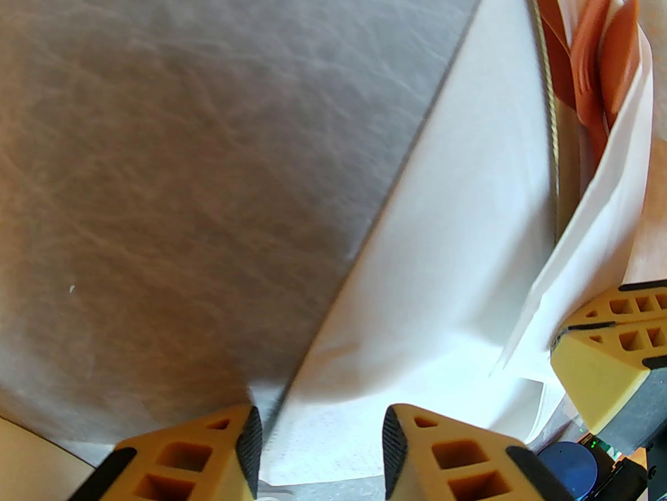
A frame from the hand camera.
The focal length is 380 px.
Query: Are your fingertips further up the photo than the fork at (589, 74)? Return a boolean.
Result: False
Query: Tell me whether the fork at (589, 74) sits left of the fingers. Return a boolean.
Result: False
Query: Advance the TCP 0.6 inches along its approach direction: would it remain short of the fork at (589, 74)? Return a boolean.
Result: True
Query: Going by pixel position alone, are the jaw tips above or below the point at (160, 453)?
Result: Above
